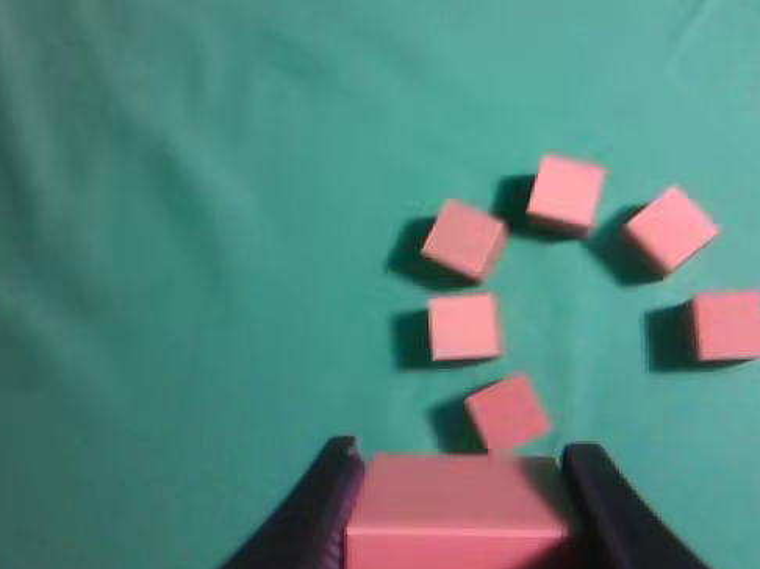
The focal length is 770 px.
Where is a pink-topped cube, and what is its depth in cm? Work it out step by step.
Pixel: (729, 318)
Edges: (728, 292), (733, 359)
Size in pixels = sqrt((733 - 728)^2 + (359 - 292)^2) = 67 px
Physical size ≈ 3.0 cm
Distance from the camera = focal length * physical size / size in pixels = 770 * 3.0 / 67 = 34.5 cm
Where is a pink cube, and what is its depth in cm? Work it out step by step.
Pixel: (670, 229)
Edges: (645, 252), (697, 207)
Size in pixels = sqrt((697 - 645)^2 + (252 - 207)^2) = 69 px
Physical size ≈ 3.2 cm
Distance from the camera = focal length * physical size / size in pixels = 770 * 3.2 / 69 = 35.7 cm
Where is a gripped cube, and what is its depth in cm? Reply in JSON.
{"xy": [460, 541], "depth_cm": 9.4}
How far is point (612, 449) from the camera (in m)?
0.370
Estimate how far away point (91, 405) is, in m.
0.410
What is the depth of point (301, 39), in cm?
43.7
